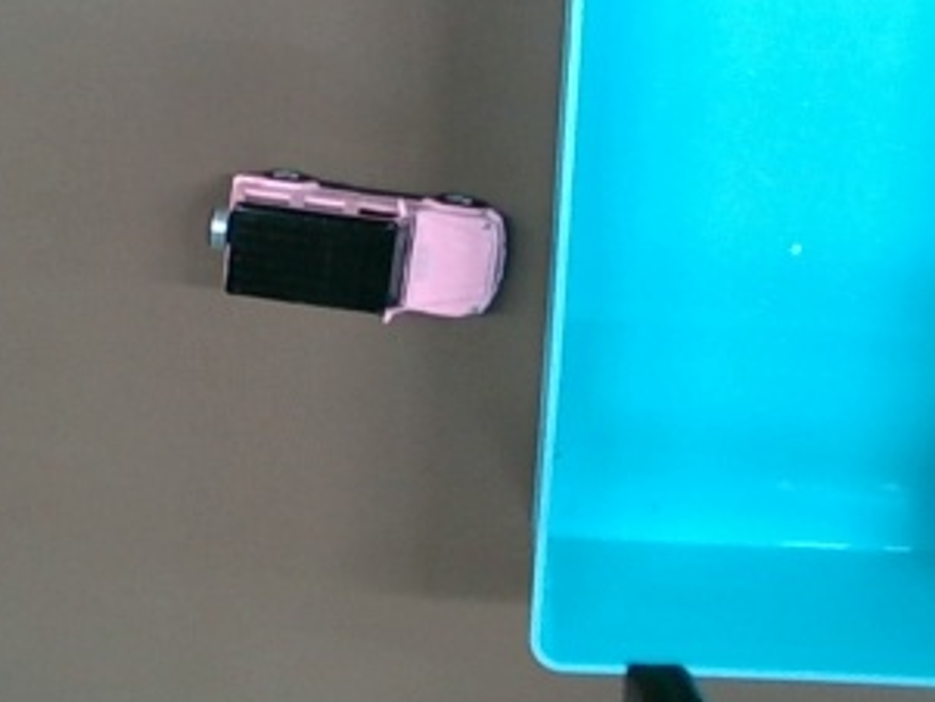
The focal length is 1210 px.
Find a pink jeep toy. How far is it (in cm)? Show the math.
Location: (302, 240)
Opposite edges: (213, 227), (502, 268)
Apparent size = √((502 - 213)² + (268 - 227)²) = 292 px
Real size ≈ 12.7 cm
Depth = focal length · real size / apparent size = 1210 · 12.7 / 292 = 52.6 cm
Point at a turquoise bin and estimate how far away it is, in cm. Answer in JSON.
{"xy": [889, 132], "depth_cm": 53.7}
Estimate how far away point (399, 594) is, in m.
0.60
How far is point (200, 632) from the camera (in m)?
0.61
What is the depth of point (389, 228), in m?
0.51
